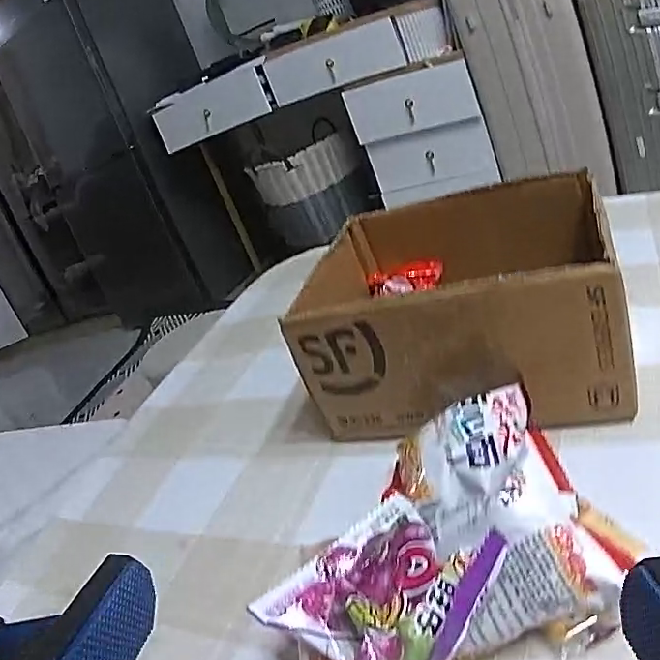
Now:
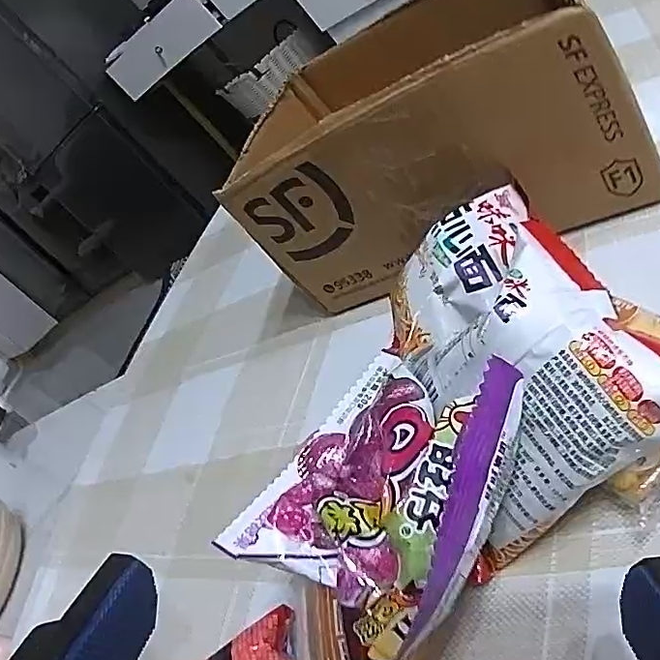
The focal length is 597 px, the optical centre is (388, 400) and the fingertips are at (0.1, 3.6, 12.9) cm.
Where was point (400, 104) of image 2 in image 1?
[453, 301]
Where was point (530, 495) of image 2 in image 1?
[490, 624]
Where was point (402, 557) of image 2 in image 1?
[406, 649]
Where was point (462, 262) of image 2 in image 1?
[472, 443]
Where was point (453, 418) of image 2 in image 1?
[456, 563]
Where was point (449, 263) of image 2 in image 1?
[462, 441]
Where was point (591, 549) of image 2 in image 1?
out of view
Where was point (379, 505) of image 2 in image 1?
[387, 609]
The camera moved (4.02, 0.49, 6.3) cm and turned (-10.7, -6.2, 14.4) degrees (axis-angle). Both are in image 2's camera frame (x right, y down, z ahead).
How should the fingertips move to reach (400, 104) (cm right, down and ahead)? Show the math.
In image 1: (453, 301)
Lens distortion: large, but it mostly cancels out here
Corrected for the turn = (453, 301) rotated by (10.7, 6.2, -14.4) degrees = (481, 157)
Shift in x = 481 − 400 = 81 px
Pixels from centre = 481 − 388 = 93 px
Depth = (focal length × move right − pixels from centre × move ahead) / shift = (597 × 4.02 − 93 × 6.3) / 81 = (2399.94 − 585.9) / 81 = 1814.04 / 81 = 22.4 cm
Right of the camera ≈ 0.5 cm
Down from the camera ≈ -12.3 cm
From the fingertips = (right, down, depth) − fingertips = (0.5, -12.3, 22.4) − (0.1, 3.6, 12.9) = (0.4, -15.9, 9.5) cm
Between the fingers? no
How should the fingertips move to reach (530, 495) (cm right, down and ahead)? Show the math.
In image 1: (490, 624)
Lens distortion: too large to triangulate
Depth ≈ 16.3 cm
Right of the camera ≈ 4.0 cm
Down from the camera ≈ 2.7 cm
From the fingertips = (right, down, depth) − fingertips = (4.0, 2.7, 16.3) − (0.1, 3.6, 12.9) = (3.9, -0.9, 3.4) cm
Between the fingers? no
